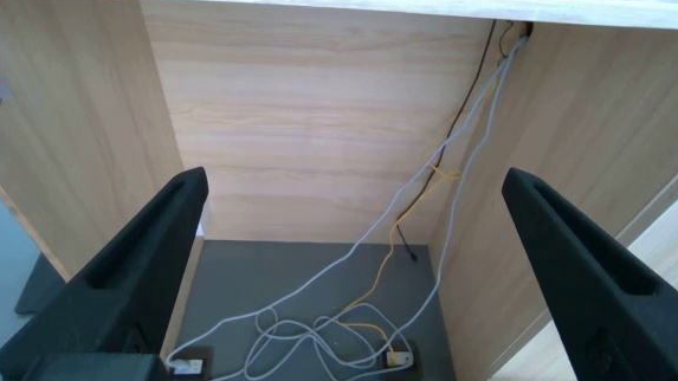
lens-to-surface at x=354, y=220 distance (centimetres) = 122.4
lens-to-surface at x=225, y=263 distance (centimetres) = 121.9
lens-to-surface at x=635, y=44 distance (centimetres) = 54.5
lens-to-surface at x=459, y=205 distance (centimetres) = 106.9
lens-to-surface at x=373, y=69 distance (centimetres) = 88.3
